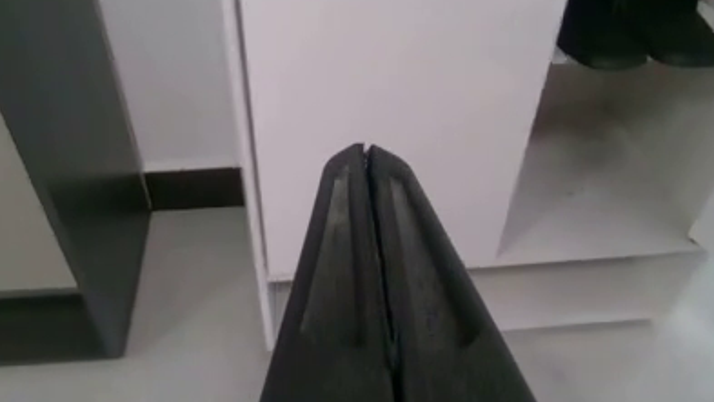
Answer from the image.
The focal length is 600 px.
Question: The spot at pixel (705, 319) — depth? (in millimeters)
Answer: 718 millimeters

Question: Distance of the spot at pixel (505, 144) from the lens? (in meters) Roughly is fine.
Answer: 0.50 meters

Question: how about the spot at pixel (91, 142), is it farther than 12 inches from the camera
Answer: yes

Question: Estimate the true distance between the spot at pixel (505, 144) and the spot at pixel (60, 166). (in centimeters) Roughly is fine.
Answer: 38 centimeters

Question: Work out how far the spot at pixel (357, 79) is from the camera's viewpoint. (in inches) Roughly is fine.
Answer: 17 inches

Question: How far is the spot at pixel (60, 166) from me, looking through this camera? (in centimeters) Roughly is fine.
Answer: 49 centimeters

